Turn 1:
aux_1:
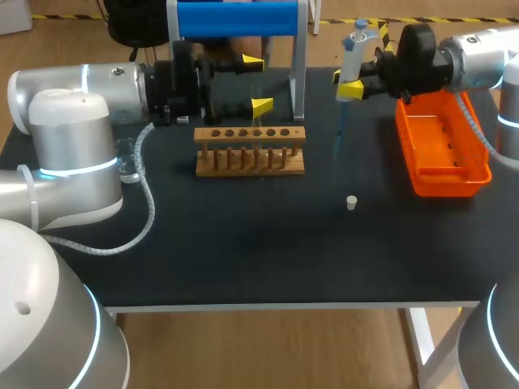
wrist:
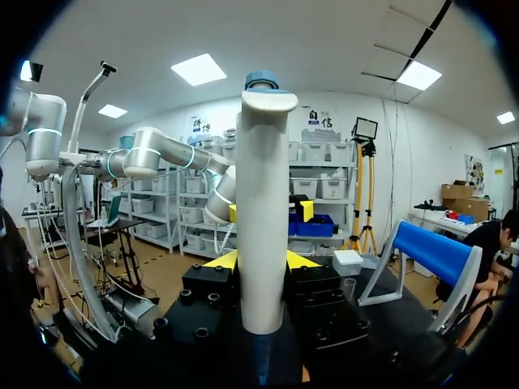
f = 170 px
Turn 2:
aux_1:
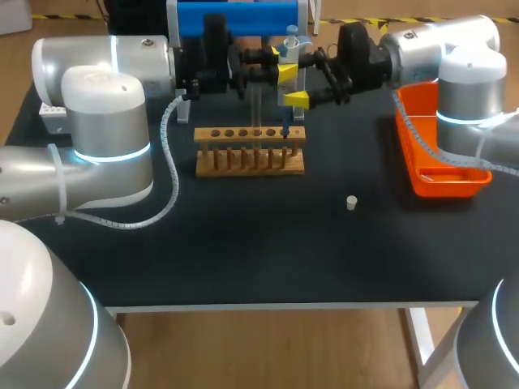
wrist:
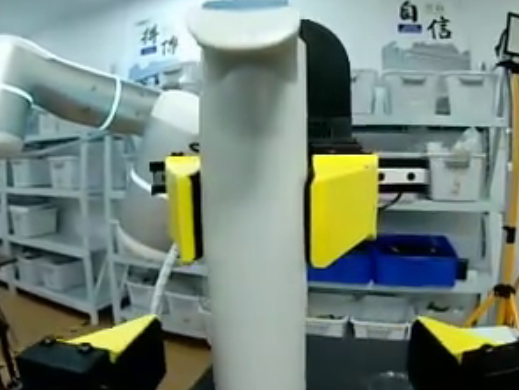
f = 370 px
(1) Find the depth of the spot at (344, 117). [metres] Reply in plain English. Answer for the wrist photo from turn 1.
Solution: Its depth is about 2.26 m.
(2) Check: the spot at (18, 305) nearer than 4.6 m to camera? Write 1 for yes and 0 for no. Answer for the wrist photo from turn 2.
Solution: 1
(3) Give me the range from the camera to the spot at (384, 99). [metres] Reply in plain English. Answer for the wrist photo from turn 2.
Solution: Approximately 1.83 m.
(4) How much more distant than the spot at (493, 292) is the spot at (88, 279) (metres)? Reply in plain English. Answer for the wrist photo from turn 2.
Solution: by 0.90 m
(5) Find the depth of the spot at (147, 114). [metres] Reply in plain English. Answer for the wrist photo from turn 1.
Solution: 2.93 m or so.
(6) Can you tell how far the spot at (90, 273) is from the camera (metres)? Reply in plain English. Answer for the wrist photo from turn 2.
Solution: Somewhere near 2.38 m.
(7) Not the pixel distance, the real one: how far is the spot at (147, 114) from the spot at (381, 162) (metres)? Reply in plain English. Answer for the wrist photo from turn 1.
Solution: They're about 4.66 m apart.
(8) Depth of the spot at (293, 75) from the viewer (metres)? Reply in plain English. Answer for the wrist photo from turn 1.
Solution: Its depth is about 2.00 m.
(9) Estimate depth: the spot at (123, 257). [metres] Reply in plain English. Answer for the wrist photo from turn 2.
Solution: 2.29 m or so.
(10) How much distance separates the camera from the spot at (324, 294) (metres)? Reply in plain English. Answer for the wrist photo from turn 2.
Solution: Roughly 2.16 m.
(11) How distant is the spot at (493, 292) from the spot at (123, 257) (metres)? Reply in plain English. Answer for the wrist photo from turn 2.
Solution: Best guess: 2.16 m.
